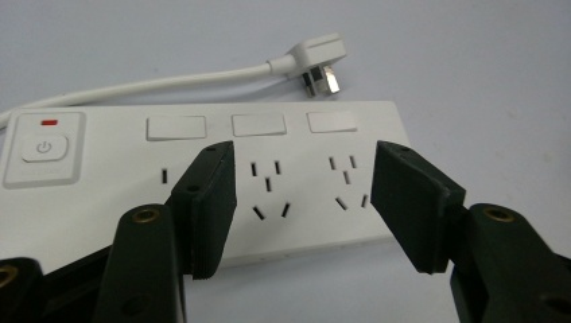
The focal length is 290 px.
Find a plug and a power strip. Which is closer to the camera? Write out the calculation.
Plug: at (307, 61), depth ~ 18.3 cm
Power strip: at (96, 159), depth ~ 13.9 cm
Depths: 13.9 < 18.3
Answer: power strip
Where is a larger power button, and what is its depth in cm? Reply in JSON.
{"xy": [45, 148], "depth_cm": 13.4}
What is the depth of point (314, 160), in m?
0.161
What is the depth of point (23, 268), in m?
0.060
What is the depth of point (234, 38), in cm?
21.9
